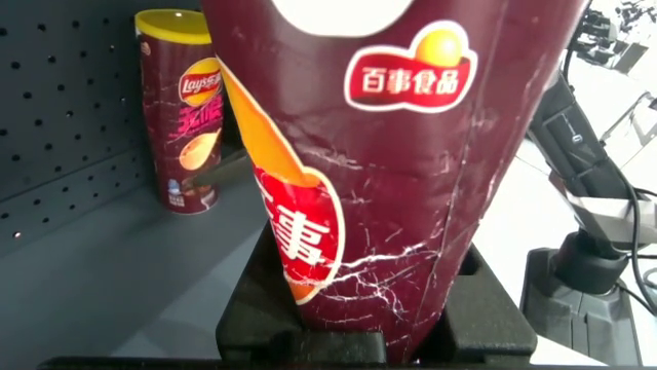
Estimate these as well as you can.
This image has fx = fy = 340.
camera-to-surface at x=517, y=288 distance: 441 millimeters
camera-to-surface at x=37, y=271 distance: 297 millimeters
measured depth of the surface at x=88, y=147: 329 millimeters
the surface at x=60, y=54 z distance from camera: 272 millimeters
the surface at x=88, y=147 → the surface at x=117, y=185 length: 61 millimeters
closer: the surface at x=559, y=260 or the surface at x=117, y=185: The surface at x=117, y=185
